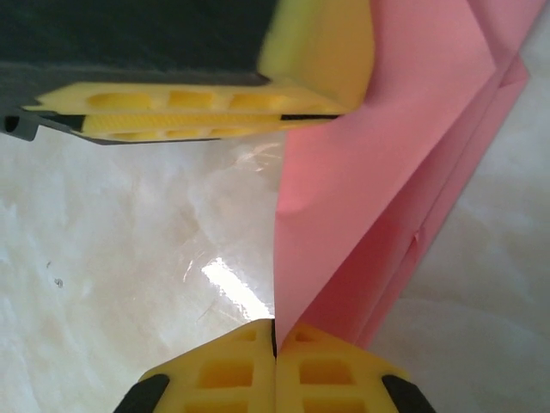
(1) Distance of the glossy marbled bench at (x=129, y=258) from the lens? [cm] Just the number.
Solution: 12.8
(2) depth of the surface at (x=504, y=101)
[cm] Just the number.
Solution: 8.0
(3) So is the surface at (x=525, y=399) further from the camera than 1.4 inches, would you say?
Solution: Yes.
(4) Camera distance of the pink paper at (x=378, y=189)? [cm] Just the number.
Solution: 9.0
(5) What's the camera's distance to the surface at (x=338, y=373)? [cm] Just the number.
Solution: 7.1
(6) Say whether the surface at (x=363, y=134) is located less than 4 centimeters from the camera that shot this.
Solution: No.
